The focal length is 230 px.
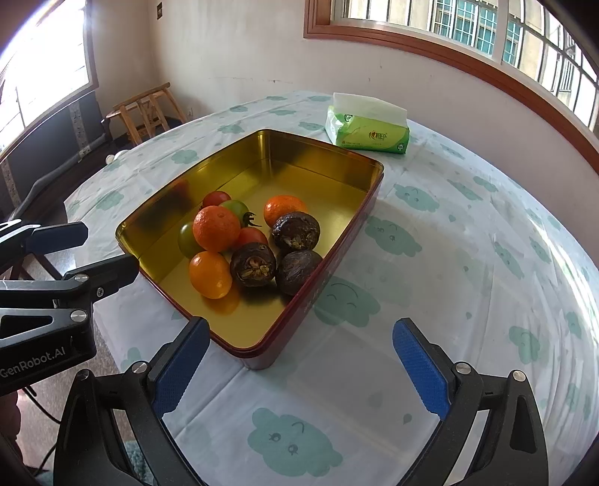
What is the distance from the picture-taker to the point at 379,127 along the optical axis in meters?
0.317

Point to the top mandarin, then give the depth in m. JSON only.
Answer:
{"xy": [216, 228], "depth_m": 0.161}

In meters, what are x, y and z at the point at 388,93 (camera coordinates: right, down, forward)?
(0.324, -0.592, 0.657)

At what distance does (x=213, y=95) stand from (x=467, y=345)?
1.844 meters

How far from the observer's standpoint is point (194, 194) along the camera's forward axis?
0.780 ft

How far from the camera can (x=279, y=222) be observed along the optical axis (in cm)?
18.8

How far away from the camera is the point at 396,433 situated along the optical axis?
0.116 m

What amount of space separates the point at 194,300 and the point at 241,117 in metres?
0.448

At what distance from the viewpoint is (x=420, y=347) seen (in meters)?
0.079

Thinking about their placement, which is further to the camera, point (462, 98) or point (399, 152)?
point (462, 98)

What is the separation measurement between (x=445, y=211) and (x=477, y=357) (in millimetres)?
195

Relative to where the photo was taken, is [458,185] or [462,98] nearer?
[458,185]

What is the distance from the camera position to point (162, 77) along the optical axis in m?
1.582

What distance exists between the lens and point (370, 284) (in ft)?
0.642

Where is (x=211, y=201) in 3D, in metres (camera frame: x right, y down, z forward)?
(-0.090, -0.053, 0.217)

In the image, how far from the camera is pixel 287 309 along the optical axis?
0.408ft

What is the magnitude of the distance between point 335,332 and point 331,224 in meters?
0.115

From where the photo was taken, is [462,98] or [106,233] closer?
[106,233]
